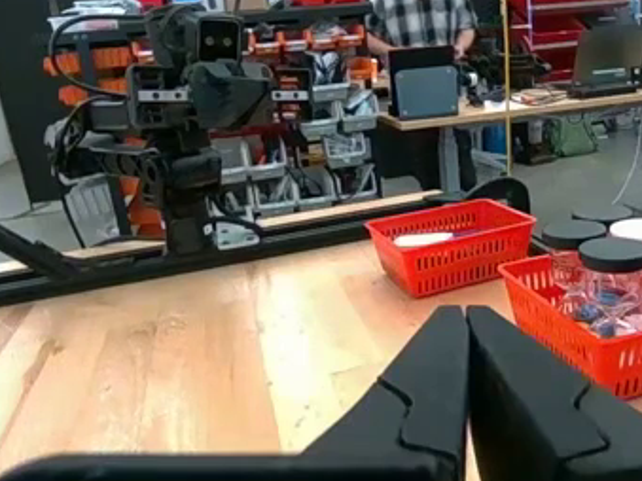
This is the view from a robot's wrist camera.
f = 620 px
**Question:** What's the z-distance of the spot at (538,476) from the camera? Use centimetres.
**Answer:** 6

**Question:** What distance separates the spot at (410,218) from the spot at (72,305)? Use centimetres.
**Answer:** 38

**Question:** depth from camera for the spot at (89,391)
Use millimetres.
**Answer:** 526

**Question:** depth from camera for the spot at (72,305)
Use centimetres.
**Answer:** 72

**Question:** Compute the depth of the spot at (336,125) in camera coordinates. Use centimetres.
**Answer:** 229

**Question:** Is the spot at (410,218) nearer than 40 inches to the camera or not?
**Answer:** Yes.

